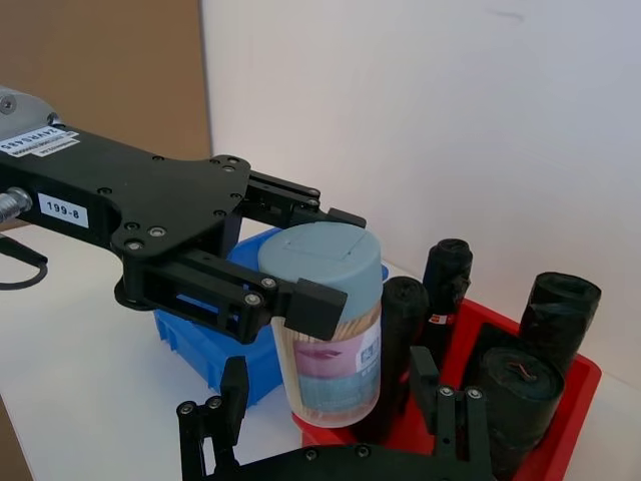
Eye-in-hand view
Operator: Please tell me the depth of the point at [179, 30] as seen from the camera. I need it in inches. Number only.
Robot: 28.6
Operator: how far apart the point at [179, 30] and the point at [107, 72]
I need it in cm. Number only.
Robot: 15.6
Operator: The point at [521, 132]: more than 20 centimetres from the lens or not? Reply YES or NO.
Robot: YES
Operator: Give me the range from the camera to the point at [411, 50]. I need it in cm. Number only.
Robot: 49.2
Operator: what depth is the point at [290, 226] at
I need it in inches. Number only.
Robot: 7.4
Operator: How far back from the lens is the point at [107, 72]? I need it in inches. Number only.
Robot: 26.3
